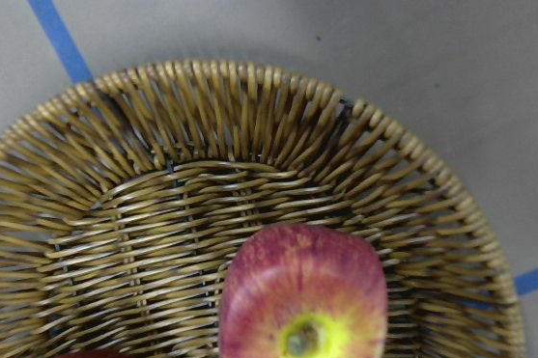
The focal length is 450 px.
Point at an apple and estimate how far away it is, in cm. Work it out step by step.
Pixel: (303, 304)
Endpoints: (219, 310), (384, 339)
Apparent size = √((384 - 219)² + (339 - 310)²) = 168 px
Actual size ≈ 5.8 cm
Depth = focal length · actual size / apparent size = 450 · 5.8 / 168 = 15.5 cm
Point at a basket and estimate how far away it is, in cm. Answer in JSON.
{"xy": [115, 203], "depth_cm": 19.7}
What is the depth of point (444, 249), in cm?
18.2
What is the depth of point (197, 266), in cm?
20.5
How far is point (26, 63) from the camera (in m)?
0.197
